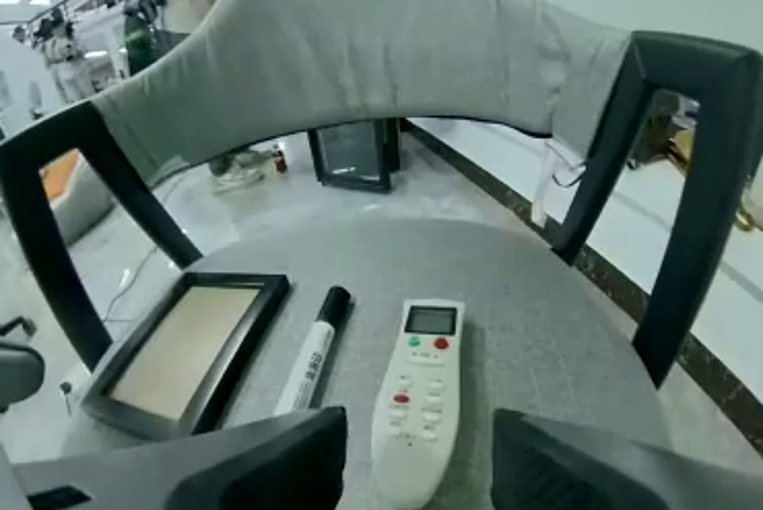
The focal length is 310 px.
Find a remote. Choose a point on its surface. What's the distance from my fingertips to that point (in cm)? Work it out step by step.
Where the fingertips would meet: at (402, 401), depth ≈ 10.7 cm
Remote: at (413, 430), depth ≈ 13.6 cm
Ahead = object depth − fingertip depth = 13.6 − 10.7 = 2.9 cm
Right of the fingertips ≈ 0.3 cm
Down from the fingertips ≈ 3.0 cm
Distance = √(ahead² + right² + down²) = √(2.9² + 0.3² + 3.0²) = 4.2 cm
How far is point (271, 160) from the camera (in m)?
1.704
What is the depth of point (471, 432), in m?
0.153
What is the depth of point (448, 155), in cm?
155.4
